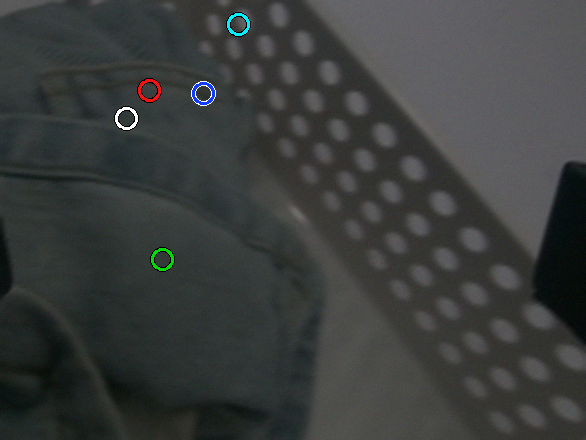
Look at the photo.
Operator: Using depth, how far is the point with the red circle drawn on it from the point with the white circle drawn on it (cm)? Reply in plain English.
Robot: My estimate is 1.3 cm.
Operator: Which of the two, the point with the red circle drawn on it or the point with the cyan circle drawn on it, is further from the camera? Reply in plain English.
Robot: The point with the cyan circle drawn on it is the more distant one.
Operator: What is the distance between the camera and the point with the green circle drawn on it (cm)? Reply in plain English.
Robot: It's about 12.0 cm away.
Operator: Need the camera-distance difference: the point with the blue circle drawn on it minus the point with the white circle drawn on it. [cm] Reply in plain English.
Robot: It's 2.8 cm farther away.
